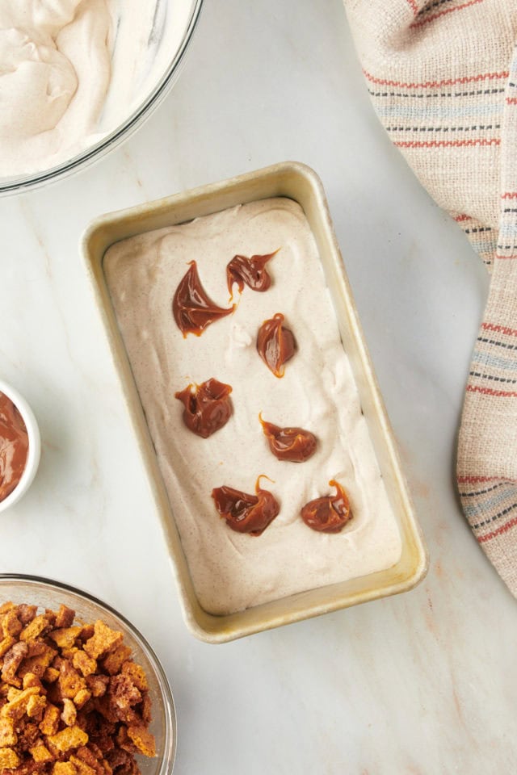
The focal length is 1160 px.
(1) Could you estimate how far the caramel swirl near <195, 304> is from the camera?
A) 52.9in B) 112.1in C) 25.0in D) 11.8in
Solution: C)
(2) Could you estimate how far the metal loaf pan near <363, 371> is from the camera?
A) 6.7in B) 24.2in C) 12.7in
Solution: B)
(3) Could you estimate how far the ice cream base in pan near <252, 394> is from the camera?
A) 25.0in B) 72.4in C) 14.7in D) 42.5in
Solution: A)
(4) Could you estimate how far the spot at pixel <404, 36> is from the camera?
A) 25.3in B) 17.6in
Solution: A)
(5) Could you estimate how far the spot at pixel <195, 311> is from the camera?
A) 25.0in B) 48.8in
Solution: A)
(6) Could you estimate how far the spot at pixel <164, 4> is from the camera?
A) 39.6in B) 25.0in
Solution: B)
